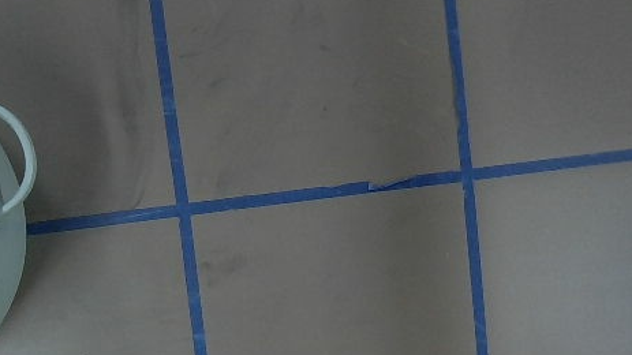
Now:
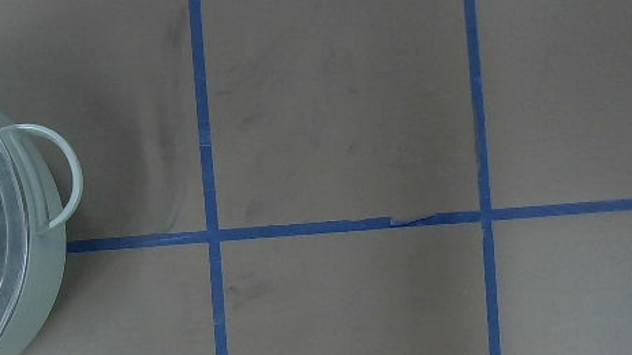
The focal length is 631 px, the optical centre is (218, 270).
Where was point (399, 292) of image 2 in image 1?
[380, 260]
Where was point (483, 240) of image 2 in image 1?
[465, 201]
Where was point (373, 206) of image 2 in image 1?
[350, 171]
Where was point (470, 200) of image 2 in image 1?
[450, 159]
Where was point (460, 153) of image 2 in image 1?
[439, 110]
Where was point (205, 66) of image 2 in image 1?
[165, 27]
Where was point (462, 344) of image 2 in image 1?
[446, 310]
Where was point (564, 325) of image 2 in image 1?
[549, 285]
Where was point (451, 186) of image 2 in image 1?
[430, 145]
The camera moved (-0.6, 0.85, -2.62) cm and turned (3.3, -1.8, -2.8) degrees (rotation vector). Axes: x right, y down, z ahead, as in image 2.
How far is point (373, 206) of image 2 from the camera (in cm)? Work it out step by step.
Match in image 1: (350, 171)
Lens distortion: small
Corrected for the turn = (350, 171) rotated by (-3.3, 1.8, 2.8) degrees = (374, 214)
Parallax in y = 214 - 206 = 8 px, too small to triangulate
Depth by eye: about 53.9 cm
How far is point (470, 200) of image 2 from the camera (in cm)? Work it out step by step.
Match in image 1: (450, 159)
Lens distortion: small
Corrected for the turn = (450, 159) rotated by (-3.3, 1.8, 2.8) degrees = (475, 207)
Parallax in y = 207 - 200 = 7 px, too small to triangulate
Depth by eye: about 54.4 cm
